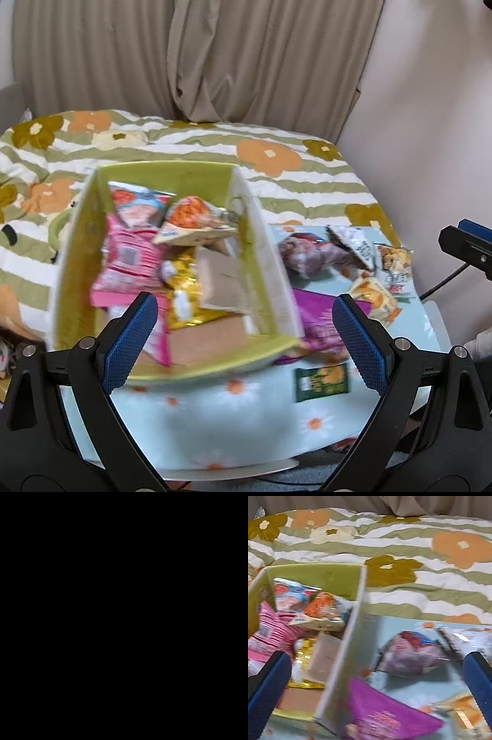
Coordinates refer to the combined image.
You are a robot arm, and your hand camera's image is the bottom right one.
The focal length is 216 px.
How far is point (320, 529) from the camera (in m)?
1.172
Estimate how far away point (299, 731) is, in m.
0.308
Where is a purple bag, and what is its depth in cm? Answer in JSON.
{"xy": [385, 715], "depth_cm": 24.7}
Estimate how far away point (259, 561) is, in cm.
105.8
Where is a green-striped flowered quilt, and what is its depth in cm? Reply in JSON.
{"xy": [445, 572], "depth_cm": 82.6}
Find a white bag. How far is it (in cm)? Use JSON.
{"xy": [472, 638], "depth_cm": 31.0}
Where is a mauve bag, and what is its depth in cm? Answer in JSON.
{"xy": [409, 649], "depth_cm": 32.4}
